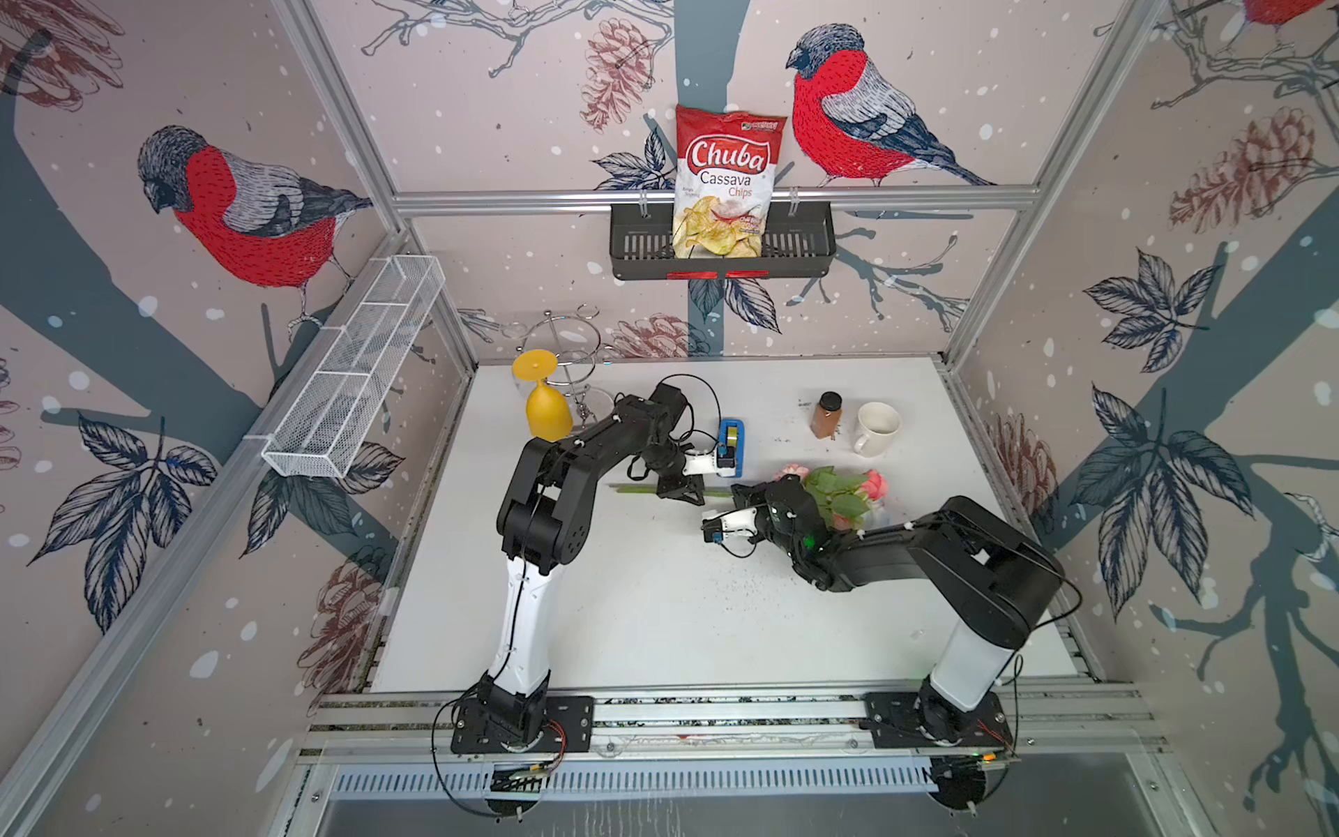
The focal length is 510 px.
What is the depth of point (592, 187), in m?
0.96
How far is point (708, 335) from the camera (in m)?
1.23
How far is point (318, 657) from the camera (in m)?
0.77
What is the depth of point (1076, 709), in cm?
76.9
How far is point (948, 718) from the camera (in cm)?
64.8
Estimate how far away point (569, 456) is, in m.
0.60
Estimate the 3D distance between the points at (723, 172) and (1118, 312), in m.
0.65
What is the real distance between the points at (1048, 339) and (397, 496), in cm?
126.8
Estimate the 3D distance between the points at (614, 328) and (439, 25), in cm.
62.9
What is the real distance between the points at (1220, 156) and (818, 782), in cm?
96.0
